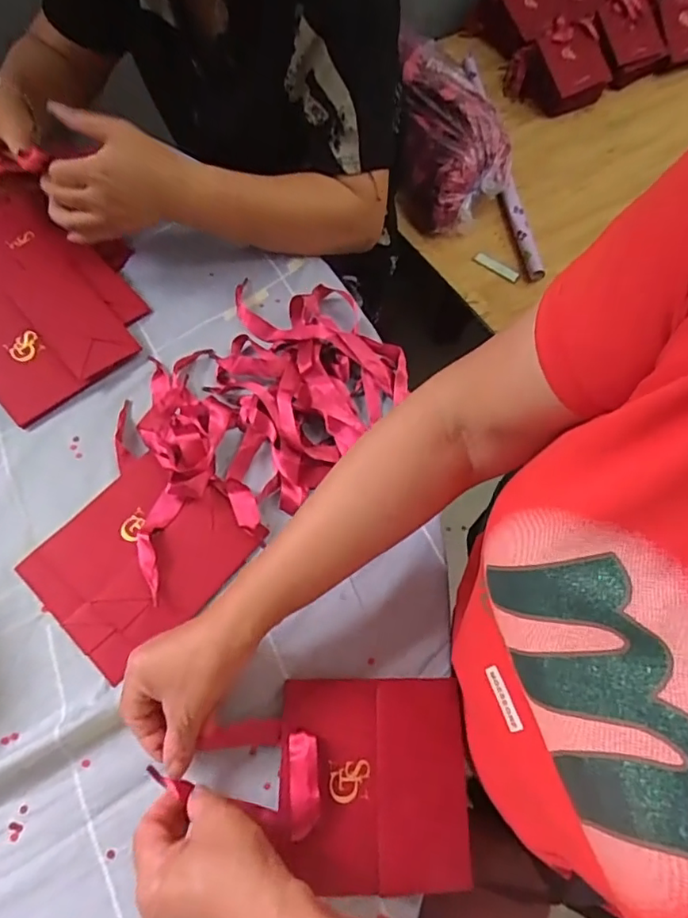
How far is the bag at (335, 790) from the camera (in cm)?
40.7
